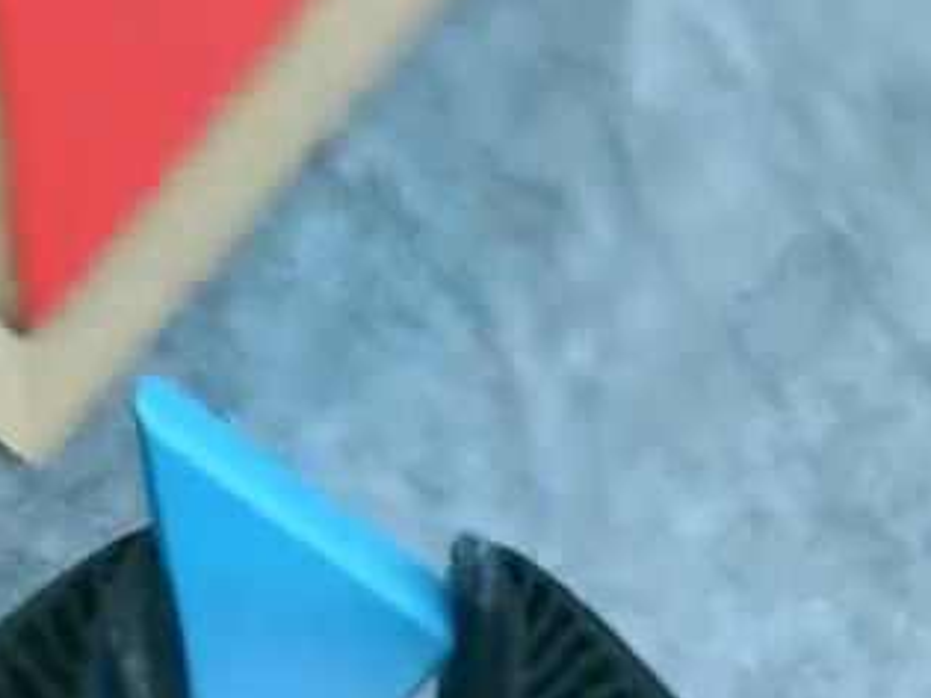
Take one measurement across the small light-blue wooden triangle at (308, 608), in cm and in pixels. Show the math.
True size: about 2.4 cm
Edges: (181, 632), (440, 585)
Size in pixels = sqrt((440 - 181)^2 + (632 - 585)^2) = 263 px
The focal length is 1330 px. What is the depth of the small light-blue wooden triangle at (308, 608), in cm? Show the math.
Distance = focal length * true size / size in pixels = 1330 * 2.4 / 263 = 12.1 cm
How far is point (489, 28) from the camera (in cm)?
14.5
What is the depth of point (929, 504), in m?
0.159
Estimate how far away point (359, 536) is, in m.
0.121
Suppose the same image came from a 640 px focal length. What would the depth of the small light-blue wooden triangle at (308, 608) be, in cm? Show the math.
Distance = focal length * true size / size in pixels = 640 * 2.4 / 263 = 5.8 cm
